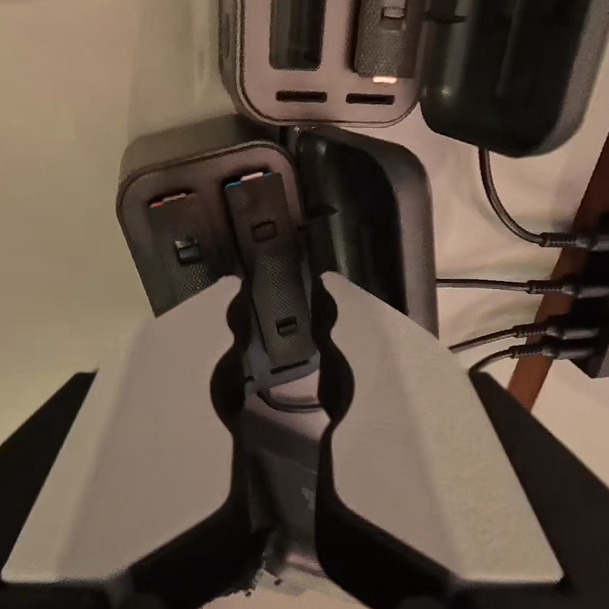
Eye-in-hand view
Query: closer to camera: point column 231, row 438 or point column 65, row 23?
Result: point column 231, row 438
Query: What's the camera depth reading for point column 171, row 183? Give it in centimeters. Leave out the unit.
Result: 13.3
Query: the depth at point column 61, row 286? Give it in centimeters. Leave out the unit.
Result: 19.0
